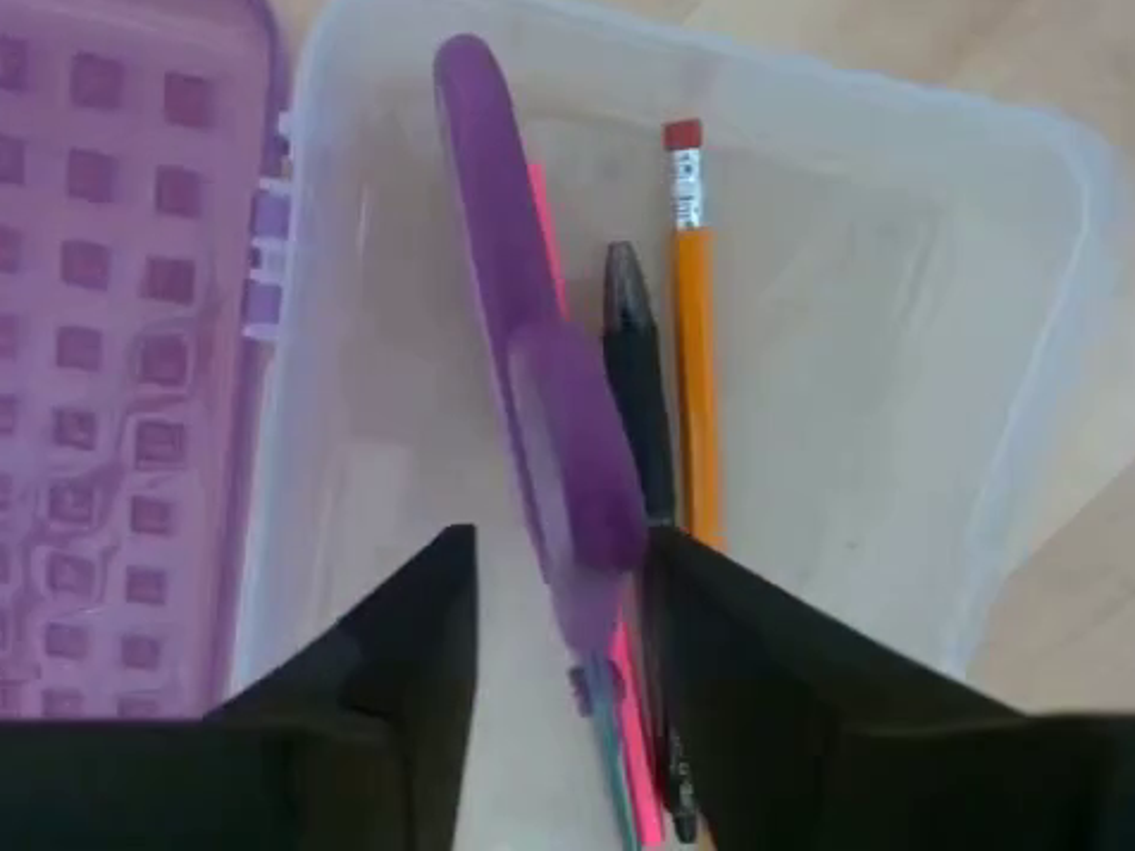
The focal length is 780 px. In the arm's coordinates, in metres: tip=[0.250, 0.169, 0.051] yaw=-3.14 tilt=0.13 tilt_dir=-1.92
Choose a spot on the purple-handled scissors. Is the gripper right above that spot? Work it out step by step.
Purple-handled scissors: at (537, 401)
Going straight down, the gripper lands at: (566, 564)
Gap right in the picture ≈ -0.005 m
Gap up in the picture ≈ 0.026 m
Picture right, in the arm's axes = (cos(yaw), sin(yaw)) = (cos(-3.14), sin(-3.14)) = (-1.000, -0.002)
Picture up, in the arm's axes = (-sin(yaw), cos(yaw)) = (0.002, -1.000)
Move = gap right × picture right + gap up × picture up = -0.005 × (-1.000, -0.002) + 0.026 × (0.002, -1.000) = (0.005, -0.026) m
Target = tip + move = (0.250, 0.169) + (0.005, -0.026) = (0.255, 0.143) m
Length of the move = √(0.005² + (-0.026)²) = 0.026 m
Lined up (within 0.02 m)? 0.026 ≥ 0.02, so no
